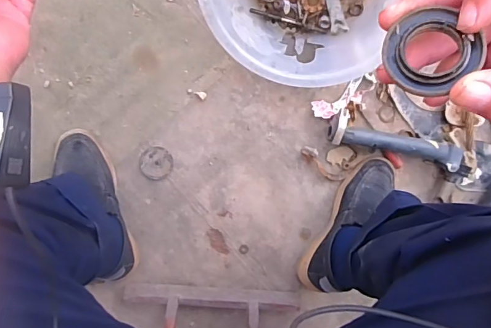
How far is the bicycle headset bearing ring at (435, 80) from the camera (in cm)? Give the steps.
Endpoints: (381, 52), (486, 52)
Real span: about 5.0 cm
Span in the image = 486 - 381 = 105 px
Focal length: about 420 px
Distance from the camera = focal length * real span / span in the image = 420 * 5.0 / 105 = 20.0 cm
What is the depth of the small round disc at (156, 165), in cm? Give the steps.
Endpoints: (156, 145), (156, 181)
Real span: about 6.6 cm
Span in the image = 181 - 145 = 36 px
Distance from the camera = focal length * real span / span in the image = 420 * 6.6 / 36 = 77.0 cm
